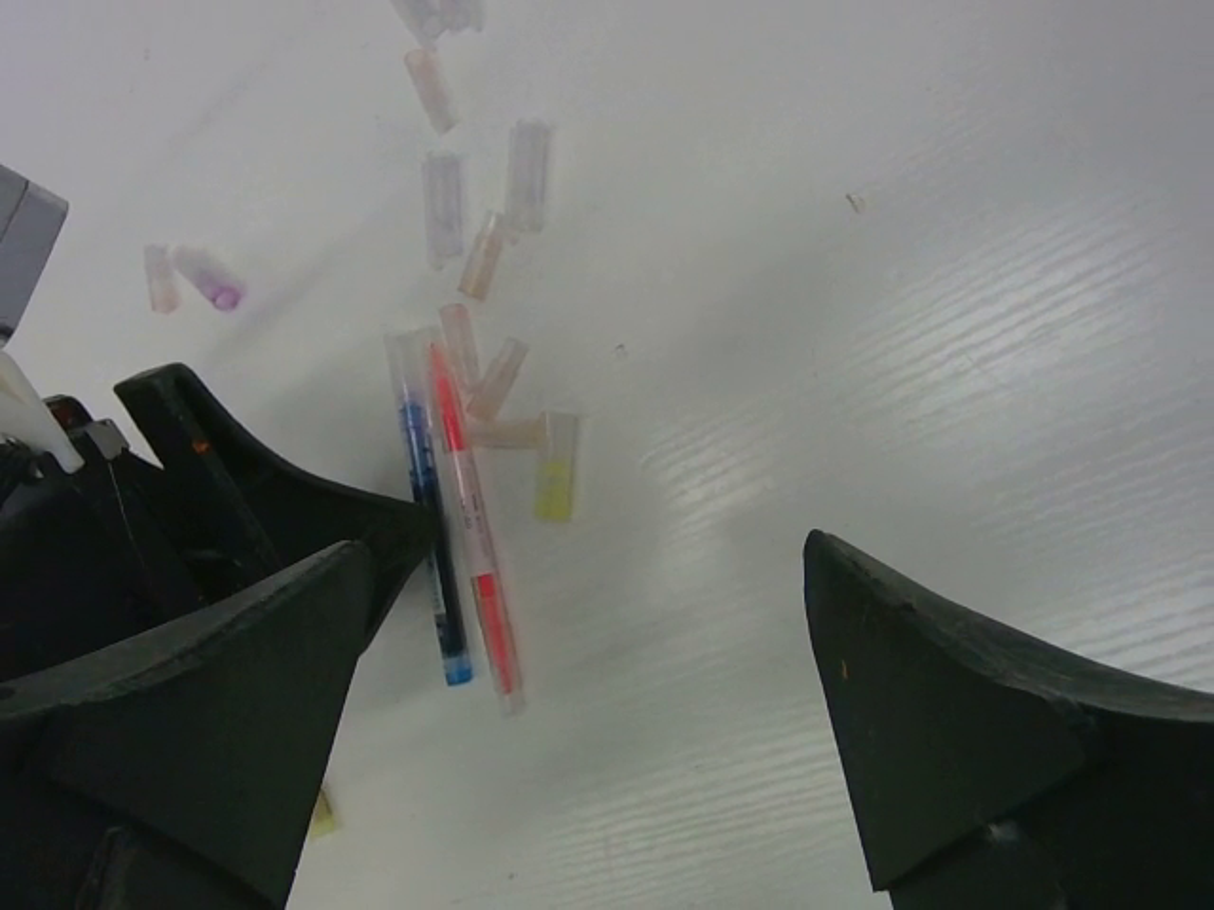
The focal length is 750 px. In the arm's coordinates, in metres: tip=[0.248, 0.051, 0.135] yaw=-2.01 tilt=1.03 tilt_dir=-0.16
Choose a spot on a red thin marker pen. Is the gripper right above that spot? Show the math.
Red thin marker pen: pixel (478, 541)
Going straight down, the gripper lands at: (737, 544)
Gap right in the picture: about -0.101 m
Gap up in the picture: about 0.002 m
Picture right, in the arm's axes = (cos(yaw), sin(yaw)) = (cos(-2.01), sin(-2.01)) = (-0.425, -0.905)
Picture up, in the arm's axes = (-sin(yaw), cos(yaw)) = (0.905, -0.425)
Move = gap right * picture right + gap up * picture up = -0.101 * (-0.425, -0.905) + 0.002 * (0.905, -0.425) = (0.045, 0.091) m
Target = tip + move = (0.248, 0.051) + (0.045, 0.091) = (0.293, 0.142) m
Length of the move = sqrt(0.045^2 + 0.091^2) = 0.102 m
Lined up (within 0.02 m)? 0.102 >= 0.02, so no
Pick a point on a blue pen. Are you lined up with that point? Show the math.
Blue pen: pixel (410, 387)
Going straight down, the gripper lands at: (737, 544)
Gap right in the picture: about -0.132 m
Gap up in the picture: about 0.064 m
Picture right, in the arm's axes = (cos(yaw), sin(yaw)) = (cos(-2.01), sin(-2.01)) = (-0.425, -0.905)
Picture up, in the arm's axes = (-sin(yaw), cos(yaw)) = (0.905, -0.425)
Move = gap right * picture right + gap up * picture up = -0.132 * (-0.425, -0.905) + 0.064 * (0.905, -0.425) = (0.114, 0.092) m
Target = tip + move = (0.248, 0.051) + (0.114, 0.092) = (0.362, 0.143) m
Length of the move = sqrt(0.114^2 + 0.092^2) = 0.146 m
Lined up (within 0.02 m)? 0.146 >= 0.02, so no
